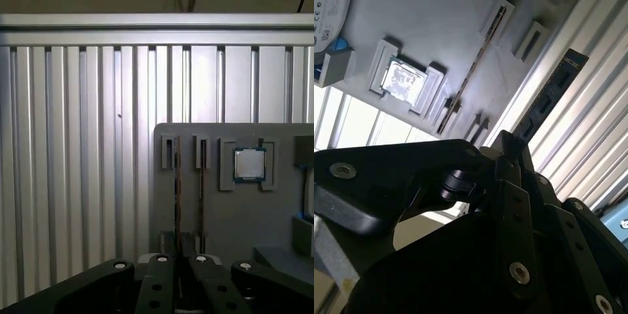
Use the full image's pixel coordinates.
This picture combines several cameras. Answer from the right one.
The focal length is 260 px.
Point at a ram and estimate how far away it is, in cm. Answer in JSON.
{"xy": [551, 91], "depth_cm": 12.8}
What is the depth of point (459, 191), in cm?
10.7
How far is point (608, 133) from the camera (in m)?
0.307
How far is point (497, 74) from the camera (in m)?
0.265
